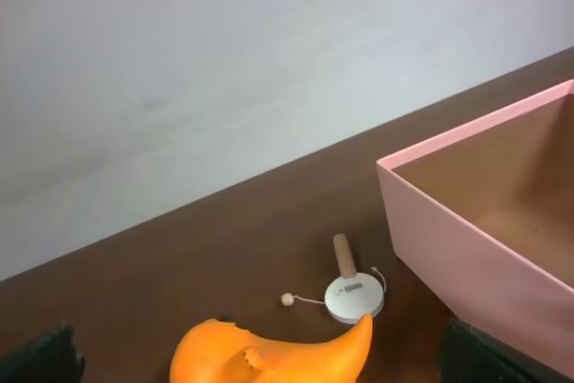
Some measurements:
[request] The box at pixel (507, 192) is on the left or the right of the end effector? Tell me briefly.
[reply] For the box, it's right.
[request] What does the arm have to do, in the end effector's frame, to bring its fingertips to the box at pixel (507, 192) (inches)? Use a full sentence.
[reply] Go 9.1 inches to the right, 2.8 inches down and 10.1 inches forward.
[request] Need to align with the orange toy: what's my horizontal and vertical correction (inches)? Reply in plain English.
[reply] 0.4 inches to the right and 4.4 inches down in the tool frame.
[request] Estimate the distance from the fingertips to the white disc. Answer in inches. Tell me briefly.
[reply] Roughly 9.6 inches.
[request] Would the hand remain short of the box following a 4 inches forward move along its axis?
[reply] Yes
